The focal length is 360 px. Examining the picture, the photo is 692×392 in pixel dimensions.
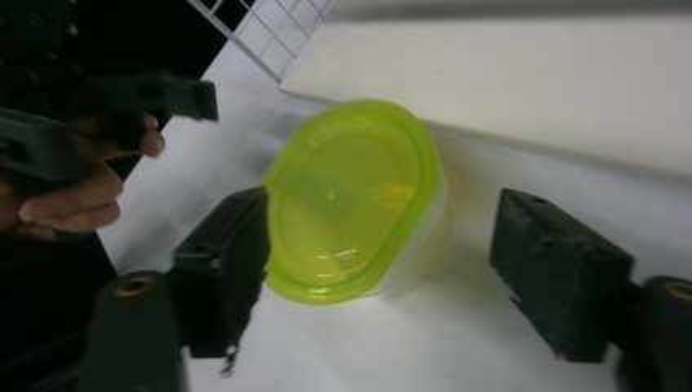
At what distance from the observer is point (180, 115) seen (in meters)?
0.228

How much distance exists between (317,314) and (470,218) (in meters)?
0.107

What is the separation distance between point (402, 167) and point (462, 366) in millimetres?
94

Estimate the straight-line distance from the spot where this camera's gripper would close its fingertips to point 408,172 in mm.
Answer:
47

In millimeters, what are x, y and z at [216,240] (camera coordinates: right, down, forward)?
(-26, 9, 72)

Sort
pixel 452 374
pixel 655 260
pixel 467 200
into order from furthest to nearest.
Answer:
pixel 467 200 > pixel 452 374 > pixel 655 260

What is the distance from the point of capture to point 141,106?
22.2 centimetres

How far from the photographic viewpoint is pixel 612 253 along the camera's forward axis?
6.4 centimetres

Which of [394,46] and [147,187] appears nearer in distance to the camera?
[394,46]

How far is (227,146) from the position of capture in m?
0.371

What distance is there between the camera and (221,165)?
363mm

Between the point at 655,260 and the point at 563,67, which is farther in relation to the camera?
the point at 563,67

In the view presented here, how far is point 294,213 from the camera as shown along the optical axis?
7.17 inches

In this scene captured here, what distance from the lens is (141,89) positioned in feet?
0.716

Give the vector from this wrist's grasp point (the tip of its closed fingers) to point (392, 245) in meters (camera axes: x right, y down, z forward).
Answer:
(0.009, 0.013, 0.023)

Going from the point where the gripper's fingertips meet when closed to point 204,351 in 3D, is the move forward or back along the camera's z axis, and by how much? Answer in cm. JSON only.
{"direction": "back", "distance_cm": 4.0}

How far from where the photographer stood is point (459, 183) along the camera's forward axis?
201 millimetres

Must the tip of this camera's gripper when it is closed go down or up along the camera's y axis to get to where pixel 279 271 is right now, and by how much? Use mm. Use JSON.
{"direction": "down", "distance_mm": 29}

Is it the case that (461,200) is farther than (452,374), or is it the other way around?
(461,200)

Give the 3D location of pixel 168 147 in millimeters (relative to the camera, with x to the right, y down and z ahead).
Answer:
(-228, -62, 457)

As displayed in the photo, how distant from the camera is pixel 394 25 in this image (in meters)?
0.278

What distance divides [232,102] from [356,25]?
0.179 m

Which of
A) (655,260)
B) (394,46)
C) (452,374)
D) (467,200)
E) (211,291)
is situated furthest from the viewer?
(394,46)

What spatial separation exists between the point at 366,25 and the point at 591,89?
0.190 metres

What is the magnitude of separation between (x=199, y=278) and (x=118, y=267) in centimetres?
39.6

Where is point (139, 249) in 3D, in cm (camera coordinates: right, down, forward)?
(-22.1, 5.7, 37.9)

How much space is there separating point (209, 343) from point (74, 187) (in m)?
0.207
